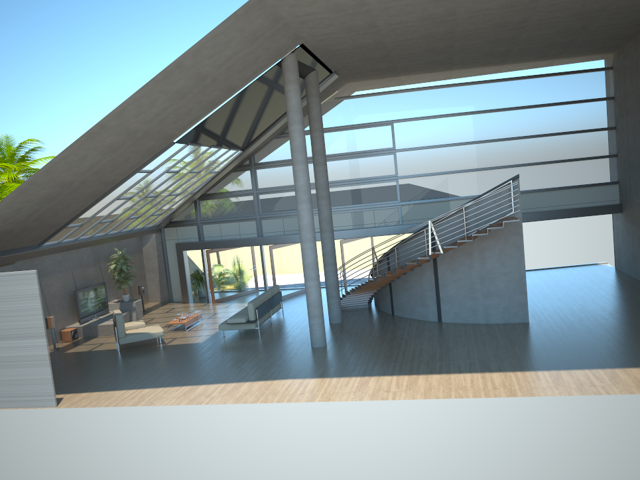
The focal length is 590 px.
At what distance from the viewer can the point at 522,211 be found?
1953cm

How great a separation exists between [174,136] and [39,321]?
5149 millimetres

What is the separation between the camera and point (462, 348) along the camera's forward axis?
12828 millimetres

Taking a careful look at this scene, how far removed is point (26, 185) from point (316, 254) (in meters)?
6.33

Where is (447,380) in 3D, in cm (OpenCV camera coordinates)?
(237, 262, 1090)

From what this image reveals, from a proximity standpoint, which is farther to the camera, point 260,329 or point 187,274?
point 187,274

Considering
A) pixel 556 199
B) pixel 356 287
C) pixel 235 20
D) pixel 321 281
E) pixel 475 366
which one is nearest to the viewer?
pixel 235 20

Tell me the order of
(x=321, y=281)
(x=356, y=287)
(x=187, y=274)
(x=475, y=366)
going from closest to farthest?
(x=475, y=366), (x=356, y=287), (x=187, y=274), (x=321, y=281)

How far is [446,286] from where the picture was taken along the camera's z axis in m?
15.0

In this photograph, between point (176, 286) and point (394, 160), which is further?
point (176, 286)

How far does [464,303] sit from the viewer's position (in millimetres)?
14829

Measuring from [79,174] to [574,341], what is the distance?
1114 centimetres

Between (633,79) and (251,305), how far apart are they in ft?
42.0

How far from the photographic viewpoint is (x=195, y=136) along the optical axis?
14795 mm

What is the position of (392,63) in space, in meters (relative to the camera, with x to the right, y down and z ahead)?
(2.09, -5.07, 16.88)

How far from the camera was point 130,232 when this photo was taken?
1980 centimetres

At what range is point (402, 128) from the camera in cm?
1950

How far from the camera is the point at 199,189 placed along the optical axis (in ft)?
66.6

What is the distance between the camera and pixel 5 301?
460 inches

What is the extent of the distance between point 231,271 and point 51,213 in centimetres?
896

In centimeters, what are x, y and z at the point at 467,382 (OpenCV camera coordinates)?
(270, 261, 1069)

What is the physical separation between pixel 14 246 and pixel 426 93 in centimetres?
1301
